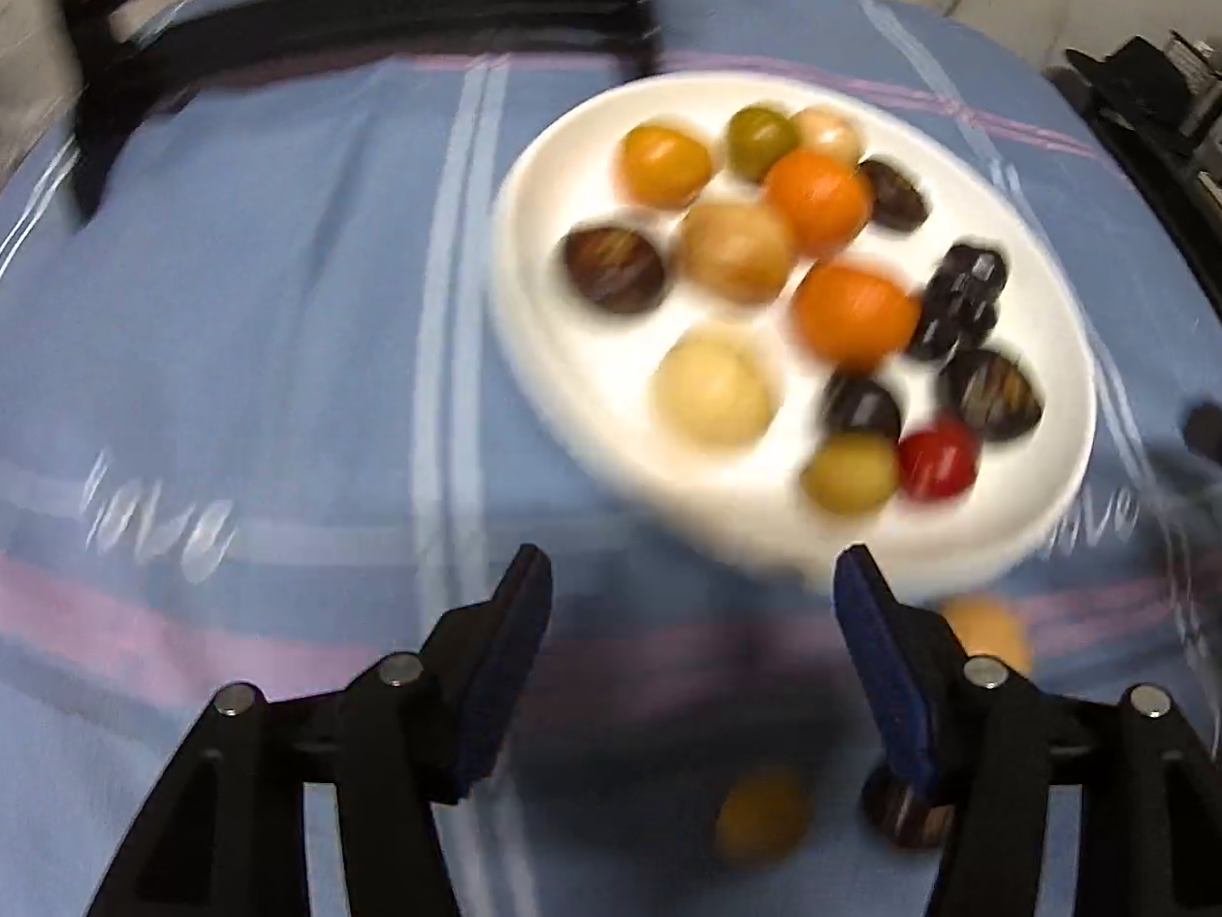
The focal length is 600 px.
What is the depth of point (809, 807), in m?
0.148
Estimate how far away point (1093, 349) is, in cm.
26.6
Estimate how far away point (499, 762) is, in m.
0.139
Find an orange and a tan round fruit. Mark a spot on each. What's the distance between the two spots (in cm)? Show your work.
Orange: pixel (854, 317), depth ~ 19.4 cm
Tan round fruit: pixel (736, 251), depth ~ 20.6 cm
Difference across the image ~ 4.6 cm
Depth difference = 20.6 - 19.4 = 1.2 cm
Distance = sqrt(difference across the image**2 + depth difference**2) = sqrt(4.6**2 + 1.2**2) = 4.8 cm
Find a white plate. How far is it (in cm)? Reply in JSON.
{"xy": [935, 554], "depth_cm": 17.5}
